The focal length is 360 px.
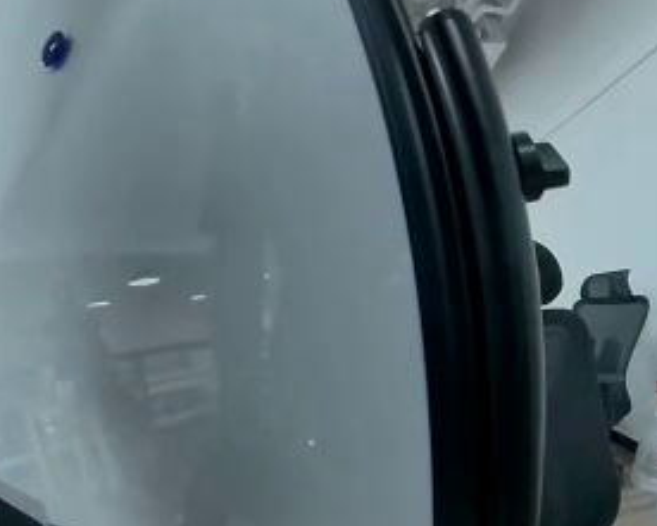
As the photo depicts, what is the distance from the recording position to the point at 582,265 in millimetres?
2185

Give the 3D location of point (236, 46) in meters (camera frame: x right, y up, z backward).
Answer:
(-0.042, 0.112, -0.178)

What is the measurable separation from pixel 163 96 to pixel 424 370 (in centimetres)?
19.7

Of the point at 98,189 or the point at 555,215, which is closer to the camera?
the point at 98,189

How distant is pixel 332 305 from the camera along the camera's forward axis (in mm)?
154

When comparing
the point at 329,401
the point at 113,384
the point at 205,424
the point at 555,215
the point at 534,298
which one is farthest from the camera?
the point at 555,215

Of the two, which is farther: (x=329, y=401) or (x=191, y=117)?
(x=191, y=117)

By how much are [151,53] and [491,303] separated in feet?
0.738

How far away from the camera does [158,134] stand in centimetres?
19.3

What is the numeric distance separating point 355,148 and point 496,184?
0.187ft

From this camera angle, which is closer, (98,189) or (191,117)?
(191,117)

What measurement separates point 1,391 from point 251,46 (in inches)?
15.75

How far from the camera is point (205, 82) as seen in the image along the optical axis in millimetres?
183

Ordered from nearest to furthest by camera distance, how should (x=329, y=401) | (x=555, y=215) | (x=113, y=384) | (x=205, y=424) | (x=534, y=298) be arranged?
1. (x=534, y=298)
2. (x=329, y=401)
3. (x=205, y=424)
4. (x=113, y=384)
5. (x=555, y=215)

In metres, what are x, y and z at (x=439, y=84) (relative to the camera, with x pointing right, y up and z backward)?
(0.041, 0.066, -0.135)

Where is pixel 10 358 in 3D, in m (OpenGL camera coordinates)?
(-0.306, -0.074, -0.259)

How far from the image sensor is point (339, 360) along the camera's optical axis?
15.1cm

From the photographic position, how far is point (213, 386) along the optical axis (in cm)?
17.3

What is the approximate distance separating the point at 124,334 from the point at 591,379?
96.3 cm

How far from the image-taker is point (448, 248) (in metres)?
0.133

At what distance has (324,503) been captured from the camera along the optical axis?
0.481 feet

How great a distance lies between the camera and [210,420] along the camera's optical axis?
0.173m

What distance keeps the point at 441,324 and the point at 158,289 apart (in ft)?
0.485
